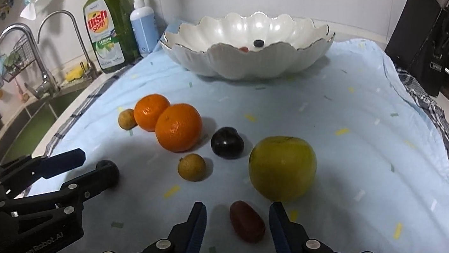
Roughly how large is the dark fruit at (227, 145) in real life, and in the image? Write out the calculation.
Physical size ≈ 2.9 cm
Opposite edges: (217, 130), (236, 157)
Size in the image = sqrt((236 - 217)^2 + (157 - 130)^2) = 33 px
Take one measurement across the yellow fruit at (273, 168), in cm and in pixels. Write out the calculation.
Physical size ≈ 4.5 cm
Opposite edges: (248, 168), (316, 168)
Size in the image = 316 - 248 = 68 px
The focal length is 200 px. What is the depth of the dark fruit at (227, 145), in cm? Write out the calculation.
Depth = focal length * physical size / size in the image = 200 * 2.9 / 33 = 17.6 cm
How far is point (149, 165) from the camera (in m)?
0.174
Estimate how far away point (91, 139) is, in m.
0.209
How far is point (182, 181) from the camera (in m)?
0.159
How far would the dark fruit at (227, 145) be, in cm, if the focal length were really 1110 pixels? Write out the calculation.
Depth = focal length * physical size / size in the image = 1110 * 2.9 / 33 = 97.5 cm
